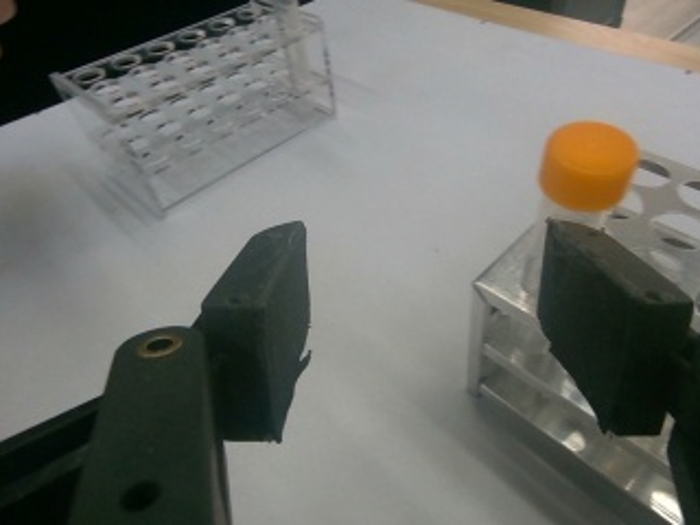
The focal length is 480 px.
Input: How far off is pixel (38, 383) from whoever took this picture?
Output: 23.8 cm
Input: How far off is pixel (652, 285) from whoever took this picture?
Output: 7.2 cm
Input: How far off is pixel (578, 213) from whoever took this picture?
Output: 9.4 cm
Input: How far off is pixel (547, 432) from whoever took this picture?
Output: 17.4 cm
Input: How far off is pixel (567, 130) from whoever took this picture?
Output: 10.9 cm
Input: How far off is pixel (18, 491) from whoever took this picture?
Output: 6.5 cm
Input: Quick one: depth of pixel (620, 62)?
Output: 38.1 cm
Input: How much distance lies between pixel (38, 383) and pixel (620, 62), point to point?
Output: 46.1 cm
